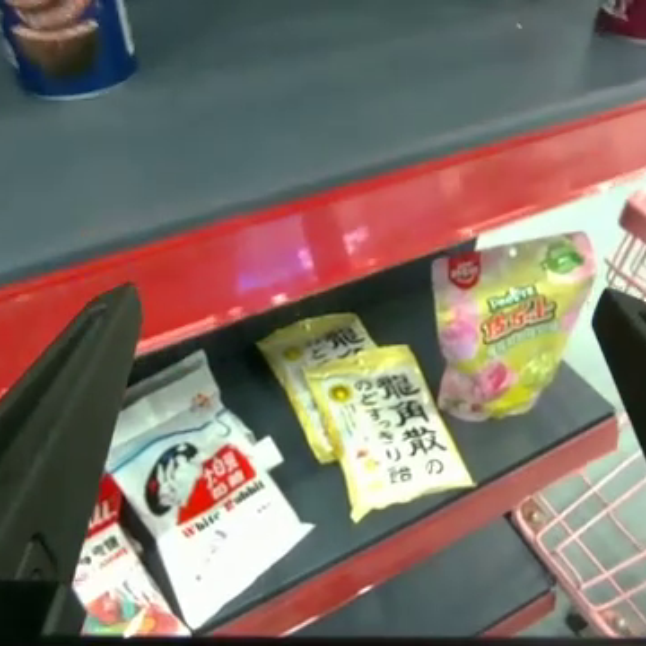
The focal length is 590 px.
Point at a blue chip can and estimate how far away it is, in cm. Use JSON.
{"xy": [67, 36], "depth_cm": 29.7}
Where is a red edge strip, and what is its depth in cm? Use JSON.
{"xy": [298, 607], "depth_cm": 55.6}
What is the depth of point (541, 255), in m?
0.585
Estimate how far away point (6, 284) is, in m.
0.215
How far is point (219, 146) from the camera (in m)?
0.276
